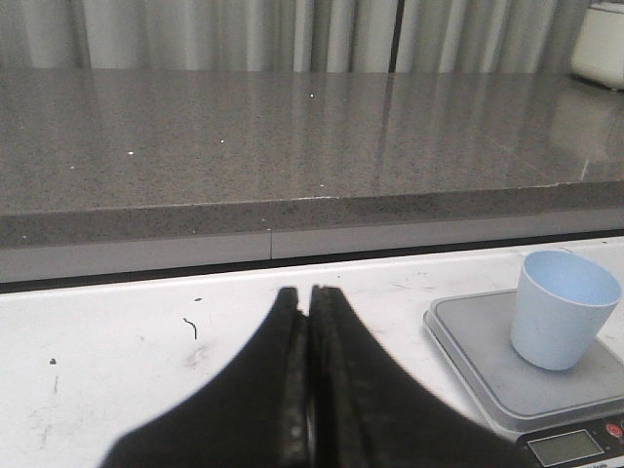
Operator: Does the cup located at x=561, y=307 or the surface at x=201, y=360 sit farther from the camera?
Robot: the surface at x=201, y=360
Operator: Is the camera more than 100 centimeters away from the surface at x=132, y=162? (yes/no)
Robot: no
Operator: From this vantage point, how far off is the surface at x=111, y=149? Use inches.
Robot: about 25.2 inches
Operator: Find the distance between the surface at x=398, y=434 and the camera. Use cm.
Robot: about 6.2 centimeters
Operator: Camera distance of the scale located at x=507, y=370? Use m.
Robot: about 0.410 meters
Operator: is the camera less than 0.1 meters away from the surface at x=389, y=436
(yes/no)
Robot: yes
